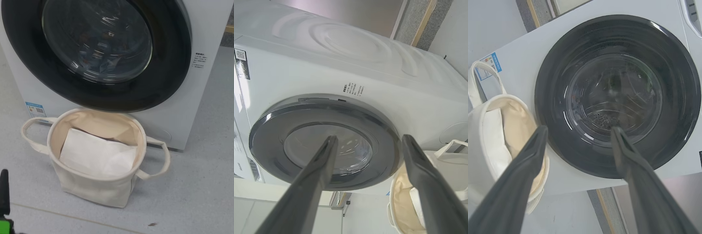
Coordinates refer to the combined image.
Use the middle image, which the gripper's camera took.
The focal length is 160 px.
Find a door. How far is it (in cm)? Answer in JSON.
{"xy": [270, 143], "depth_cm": 47.0}
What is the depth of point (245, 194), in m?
2.10
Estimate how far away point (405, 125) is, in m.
0.48
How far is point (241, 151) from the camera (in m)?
0.54
